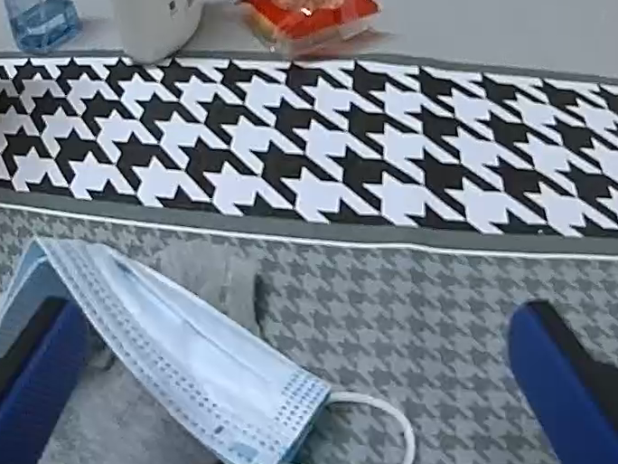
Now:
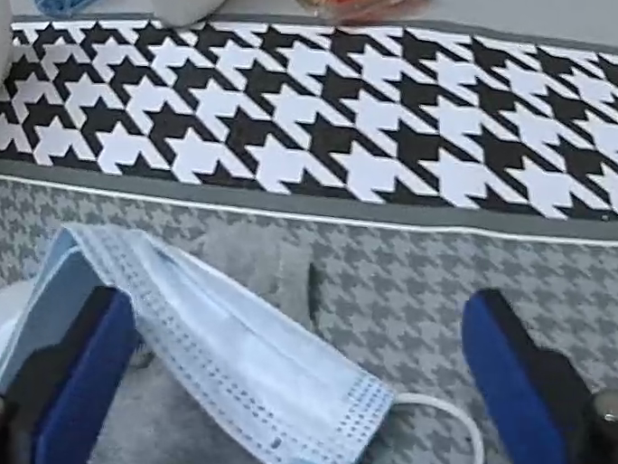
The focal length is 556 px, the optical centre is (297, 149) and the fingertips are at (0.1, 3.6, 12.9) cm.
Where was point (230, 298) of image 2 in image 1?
[183, 306]
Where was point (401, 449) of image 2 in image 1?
[339, 443]
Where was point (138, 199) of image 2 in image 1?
[106, 221]
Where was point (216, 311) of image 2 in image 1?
[171, 317]
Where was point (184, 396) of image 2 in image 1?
[142, 392]
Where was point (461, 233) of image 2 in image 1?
[399, 249]
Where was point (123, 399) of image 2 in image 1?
[89, 398]
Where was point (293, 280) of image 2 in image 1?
[240, 290]
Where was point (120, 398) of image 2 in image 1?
[84, 397]
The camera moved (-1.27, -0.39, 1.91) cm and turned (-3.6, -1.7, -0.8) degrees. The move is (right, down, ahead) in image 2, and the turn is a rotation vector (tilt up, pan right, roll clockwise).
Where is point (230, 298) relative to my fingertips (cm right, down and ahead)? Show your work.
In image 1: (183, 306)
Lens distortion: too large to triangulate
Estimated depth ≈ 13.7 cm
Right of the camera = (x - centre x) · depth / focal length = (230 - 297) · 13.7 / 556 = -1.7 cm
Down from the camera = (y - centre y) · depth / focal length = (298 - 149) · 13.7 / 556 = 3.7 cm
From the fingertips = (right, down, depth) - fingertips = (-1.7, 3.7, 13.7) - (0.1, 3.6, 12.9) = (-1.8, 0.1, 0.8) cm
Between the fingers? maybe
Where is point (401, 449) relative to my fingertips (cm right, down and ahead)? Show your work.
In image 1: (339, 443)
Lens distortion: too large to triangulate
Estimated depth ≈ 13.5 cm
Right of the camera ≈ 2.9 cm
Down from the camera ≈ 8.3 cm
From the fingertips = (right, down, depth) - fingertips = (2.9, 8.3, 13.5) - (0.1, 3.6, 12.9) = (2.8, 4.7, 0.6) cm
Between the fingers? no
